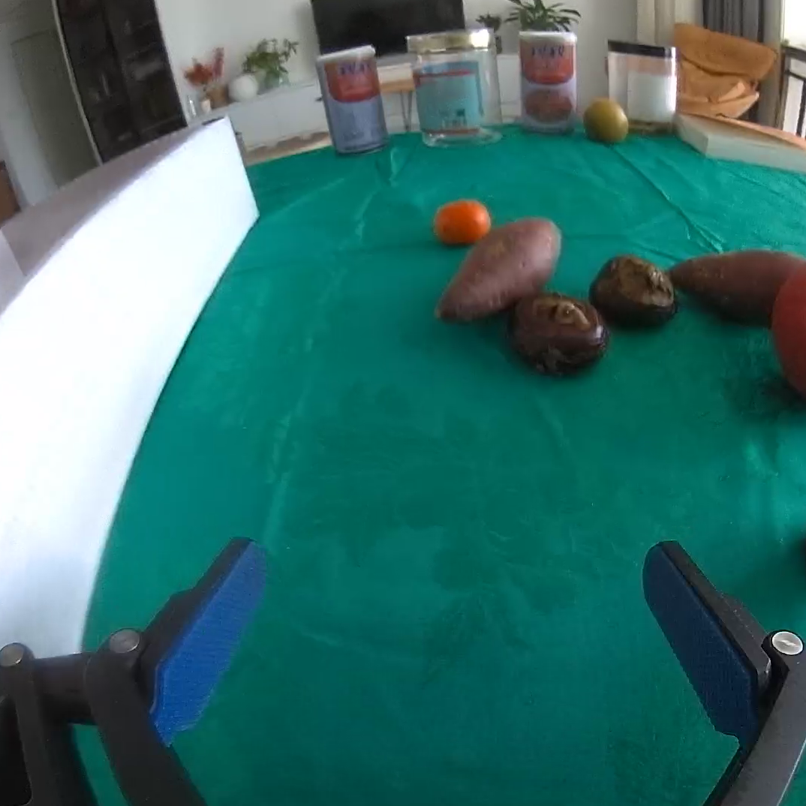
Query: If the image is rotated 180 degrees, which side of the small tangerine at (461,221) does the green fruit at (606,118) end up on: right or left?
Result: Left
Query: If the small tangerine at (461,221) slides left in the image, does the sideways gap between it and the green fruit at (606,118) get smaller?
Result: No
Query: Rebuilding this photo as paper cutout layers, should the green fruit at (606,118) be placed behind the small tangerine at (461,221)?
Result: Yes
